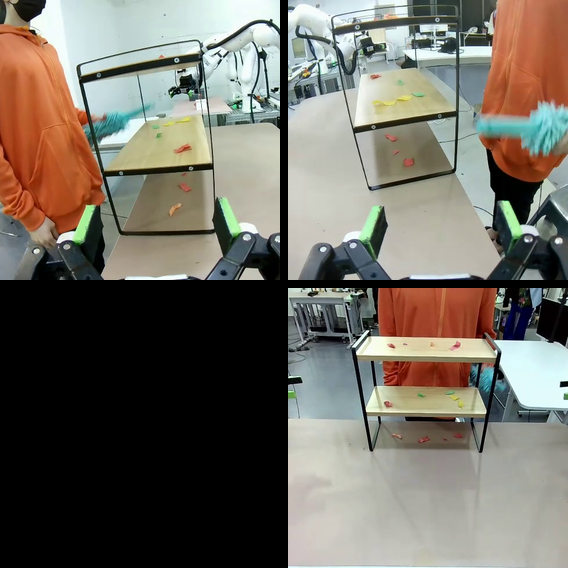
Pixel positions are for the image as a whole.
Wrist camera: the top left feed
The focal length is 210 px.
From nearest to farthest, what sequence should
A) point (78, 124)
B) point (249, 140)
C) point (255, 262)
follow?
point (255, 262), point (78, 124), point (249, 140)

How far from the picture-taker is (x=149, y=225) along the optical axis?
17.81 inches

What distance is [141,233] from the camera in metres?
0.421

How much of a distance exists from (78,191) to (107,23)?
297.1cm

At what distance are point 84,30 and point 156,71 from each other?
2266 mm

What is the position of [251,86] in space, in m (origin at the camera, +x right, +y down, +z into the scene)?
(1.055, -0.514, 1.767)

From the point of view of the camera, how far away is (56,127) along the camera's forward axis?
0.592 metres

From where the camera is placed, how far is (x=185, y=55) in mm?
292

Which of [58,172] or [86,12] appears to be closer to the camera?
[58,172]

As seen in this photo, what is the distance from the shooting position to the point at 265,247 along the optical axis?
8.4 centimetres

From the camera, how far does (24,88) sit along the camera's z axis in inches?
19.50

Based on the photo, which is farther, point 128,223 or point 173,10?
point 173,10

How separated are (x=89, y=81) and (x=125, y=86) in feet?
10.702

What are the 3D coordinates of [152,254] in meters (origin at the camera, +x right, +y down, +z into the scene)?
(0.024, 0.218, 0.363)

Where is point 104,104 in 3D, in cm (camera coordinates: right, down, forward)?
(-44.8, -44.9, 259.5)

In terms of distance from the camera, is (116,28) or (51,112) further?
(116,28)

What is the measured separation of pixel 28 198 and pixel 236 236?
22.24 inches

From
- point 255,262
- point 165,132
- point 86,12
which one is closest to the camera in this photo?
point 255,262

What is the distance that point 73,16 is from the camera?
194.0cm

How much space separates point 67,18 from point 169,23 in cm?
193.9

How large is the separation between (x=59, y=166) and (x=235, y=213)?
491 millimetres

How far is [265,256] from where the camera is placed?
0.263 ft

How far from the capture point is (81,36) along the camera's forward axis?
2.110 meters
